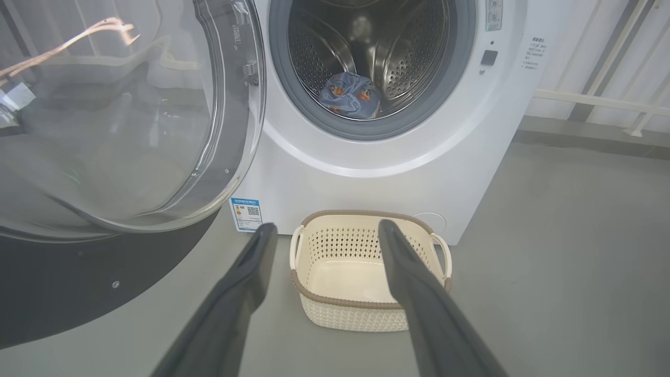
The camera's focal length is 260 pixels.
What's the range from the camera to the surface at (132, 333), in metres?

Somewhere near 0.458 metres.

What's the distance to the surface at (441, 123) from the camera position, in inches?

18.9 inches, roughly.

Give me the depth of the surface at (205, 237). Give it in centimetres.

Around 65.6 centimetres.

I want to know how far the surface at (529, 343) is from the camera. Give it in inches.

Around 18.8 inches.

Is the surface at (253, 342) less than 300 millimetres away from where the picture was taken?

No

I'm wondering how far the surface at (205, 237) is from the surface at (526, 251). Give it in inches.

approx 33.0 inches

